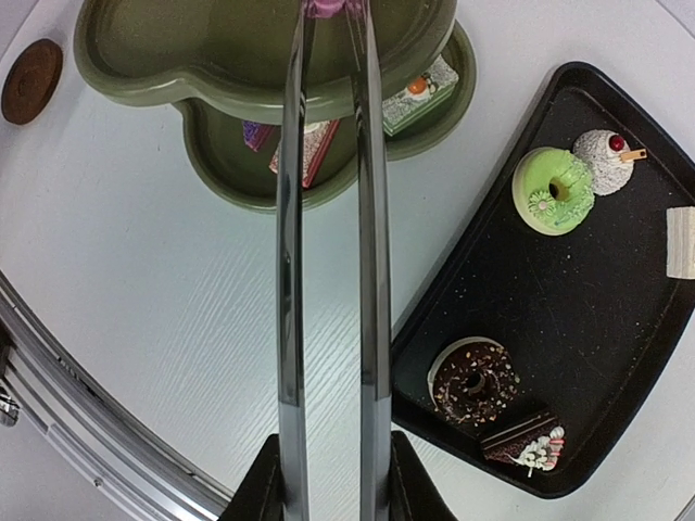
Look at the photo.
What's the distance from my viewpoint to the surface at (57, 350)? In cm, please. 31.6 centimeters
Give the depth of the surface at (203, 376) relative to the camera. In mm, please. 301 millimeters
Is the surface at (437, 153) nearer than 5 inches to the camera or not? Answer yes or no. no
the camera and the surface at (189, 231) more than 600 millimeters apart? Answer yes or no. no
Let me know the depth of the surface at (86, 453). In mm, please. 304 millimeters
